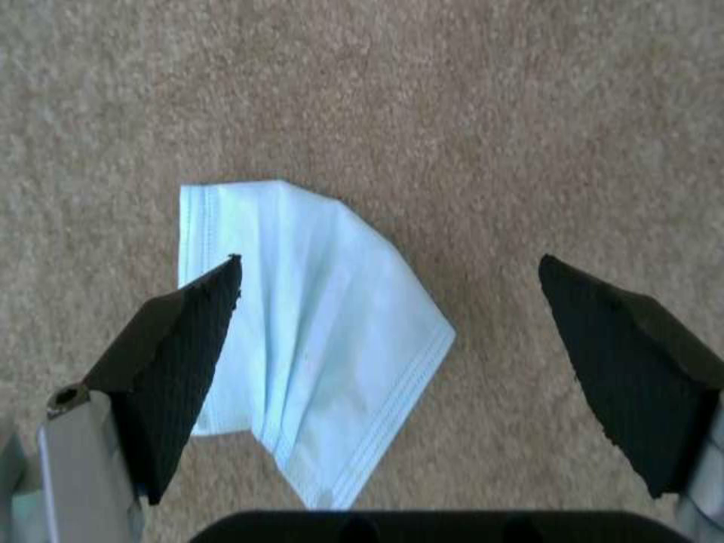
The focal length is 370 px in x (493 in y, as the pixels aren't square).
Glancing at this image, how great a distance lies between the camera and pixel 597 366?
97 mm

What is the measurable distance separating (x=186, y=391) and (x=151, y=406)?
14 millimetres

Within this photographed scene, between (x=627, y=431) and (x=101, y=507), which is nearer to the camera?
(x=101, y=507)

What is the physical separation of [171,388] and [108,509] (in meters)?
0.029

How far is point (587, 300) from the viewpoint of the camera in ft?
0.331

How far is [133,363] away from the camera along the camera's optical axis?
0.260 ft

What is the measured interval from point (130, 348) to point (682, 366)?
0.119m

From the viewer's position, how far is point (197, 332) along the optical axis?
0.100 meters

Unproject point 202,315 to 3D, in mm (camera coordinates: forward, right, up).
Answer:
(103, -45, -10)

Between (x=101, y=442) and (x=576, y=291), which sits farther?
(x=576, y=291)

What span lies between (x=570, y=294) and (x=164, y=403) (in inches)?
4.39

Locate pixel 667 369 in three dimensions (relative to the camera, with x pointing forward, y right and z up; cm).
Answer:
(7.6, 6.4, -1.6)

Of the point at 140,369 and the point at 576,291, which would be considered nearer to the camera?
the point at 140,369

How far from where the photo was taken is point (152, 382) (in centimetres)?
8.0

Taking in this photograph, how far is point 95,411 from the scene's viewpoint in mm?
71

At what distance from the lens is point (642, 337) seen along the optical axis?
8.2 centimetres

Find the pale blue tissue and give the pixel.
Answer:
(317,340)

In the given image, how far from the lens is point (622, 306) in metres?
0.090
